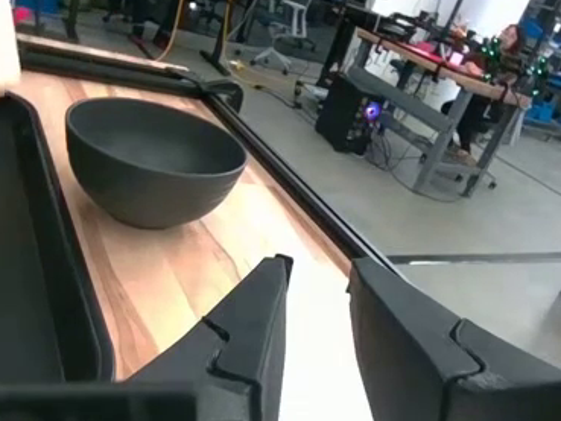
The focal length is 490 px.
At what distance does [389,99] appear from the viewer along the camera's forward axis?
10.884 ft

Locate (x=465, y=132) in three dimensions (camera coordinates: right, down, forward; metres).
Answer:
(1.275, -0.534, 3.386)

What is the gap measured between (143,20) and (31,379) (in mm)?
4200

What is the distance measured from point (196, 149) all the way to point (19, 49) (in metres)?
0.358

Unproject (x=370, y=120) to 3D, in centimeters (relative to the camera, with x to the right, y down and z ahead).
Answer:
(62.2, -62.3, 342.8)

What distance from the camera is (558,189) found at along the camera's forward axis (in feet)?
13.638

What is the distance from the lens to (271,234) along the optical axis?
0.457 meters

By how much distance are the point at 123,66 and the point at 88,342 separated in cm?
58.2

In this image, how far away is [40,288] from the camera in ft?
1.002

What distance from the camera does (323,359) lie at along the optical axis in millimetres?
334

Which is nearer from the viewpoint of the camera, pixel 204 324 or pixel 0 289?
pixel 204 324

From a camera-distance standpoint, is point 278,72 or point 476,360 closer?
point 476,360

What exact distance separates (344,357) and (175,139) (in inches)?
10.24

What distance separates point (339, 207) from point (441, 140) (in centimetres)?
95.7

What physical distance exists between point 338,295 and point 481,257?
8.006ft

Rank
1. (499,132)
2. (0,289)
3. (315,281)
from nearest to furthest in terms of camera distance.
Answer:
(0,289)
(315,281)
(499,132)

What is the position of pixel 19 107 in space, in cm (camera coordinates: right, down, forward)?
(-25.7, -10.2, 48.3)

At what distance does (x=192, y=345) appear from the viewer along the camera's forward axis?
67 millimetres

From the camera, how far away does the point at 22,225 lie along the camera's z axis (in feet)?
1.151

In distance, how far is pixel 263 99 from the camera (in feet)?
12.979

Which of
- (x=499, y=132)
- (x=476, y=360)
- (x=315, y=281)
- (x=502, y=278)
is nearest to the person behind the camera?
(x=476, y=360)

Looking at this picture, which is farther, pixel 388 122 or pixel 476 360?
pixel 388 122

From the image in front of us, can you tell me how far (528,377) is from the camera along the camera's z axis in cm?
6.0
